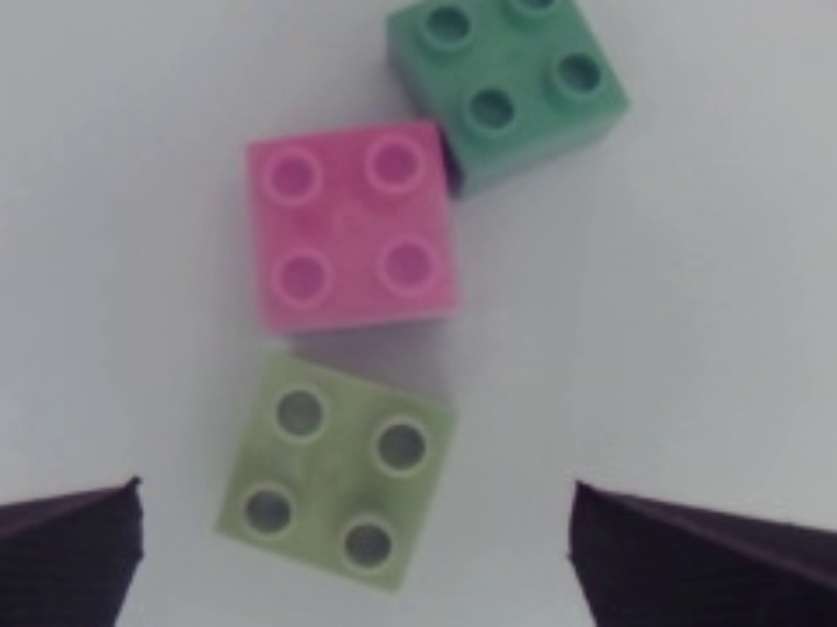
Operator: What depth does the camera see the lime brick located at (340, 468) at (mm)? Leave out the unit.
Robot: 121
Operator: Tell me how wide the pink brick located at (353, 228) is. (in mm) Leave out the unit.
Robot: 31
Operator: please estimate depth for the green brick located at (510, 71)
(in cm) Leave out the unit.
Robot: 12.6
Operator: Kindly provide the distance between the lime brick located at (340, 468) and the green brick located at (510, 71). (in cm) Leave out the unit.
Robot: 7.0
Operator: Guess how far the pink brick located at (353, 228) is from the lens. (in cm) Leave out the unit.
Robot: 12.3
